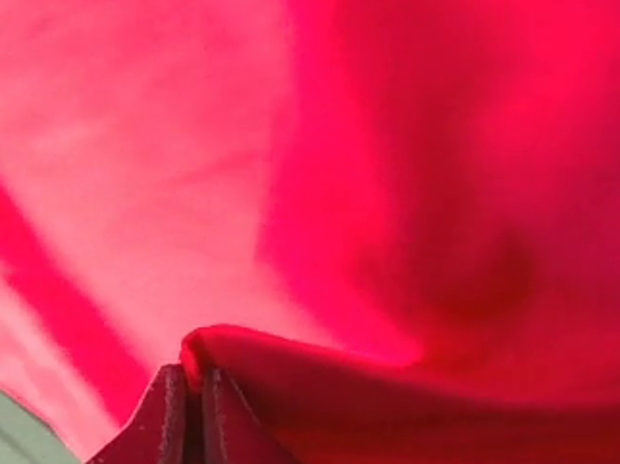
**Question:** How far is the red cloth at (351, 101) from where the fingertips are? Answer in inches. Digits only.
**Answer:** 2.4

